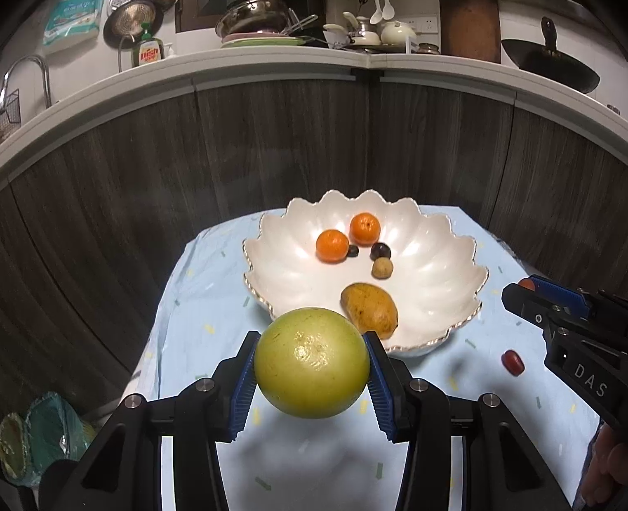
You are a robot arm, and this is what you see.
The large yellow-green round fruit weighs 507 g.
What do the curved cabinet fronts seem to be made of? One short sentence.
They seem to be made of dark wood or a wood-look laminate.
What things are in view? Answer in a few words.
Fruits, scalloped bowl, table, grippers, pans, bottle, trash bin
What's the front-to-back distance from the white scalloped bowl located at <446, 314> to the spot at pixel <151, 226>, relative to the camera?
About 0.172 metres
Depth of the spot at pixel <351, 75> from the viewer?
About 0.520 metres
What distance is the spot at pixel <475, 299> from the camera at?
About 0.215 metres
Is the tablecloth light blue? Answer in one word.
Yes
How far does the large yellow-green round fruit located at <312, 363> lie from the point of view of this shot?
About 0.079 metres
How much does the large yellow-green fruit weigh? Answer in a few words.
507 g
